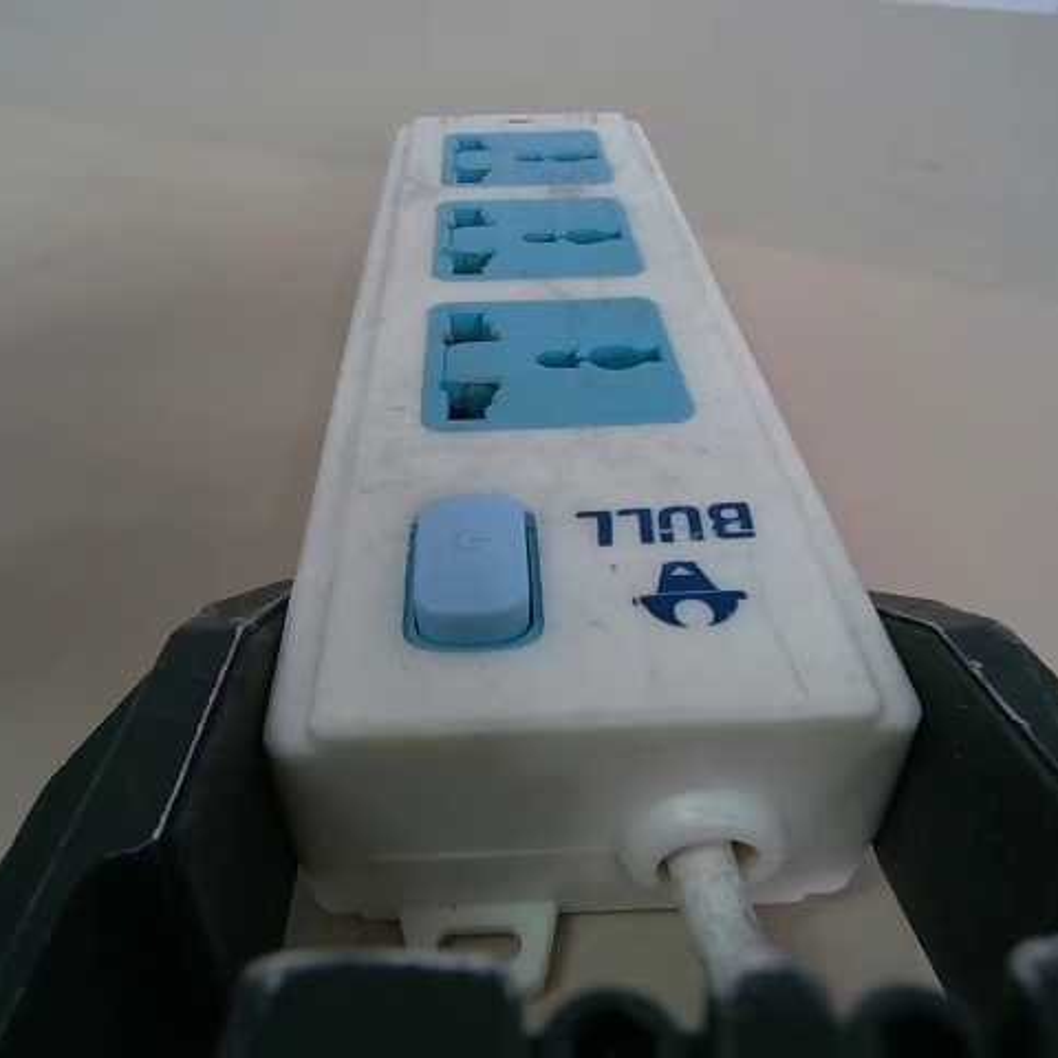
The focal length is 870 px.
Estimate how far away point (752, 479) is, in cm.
8.9
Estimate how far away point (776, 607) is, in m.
0.077
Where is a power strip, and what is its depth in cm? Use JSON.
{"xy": [589, 651], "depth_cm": 7.4}
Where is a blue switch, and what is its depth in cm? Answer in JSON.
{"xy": [472, 594], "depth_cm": 7.4}
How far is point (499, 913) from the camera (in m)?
0.084
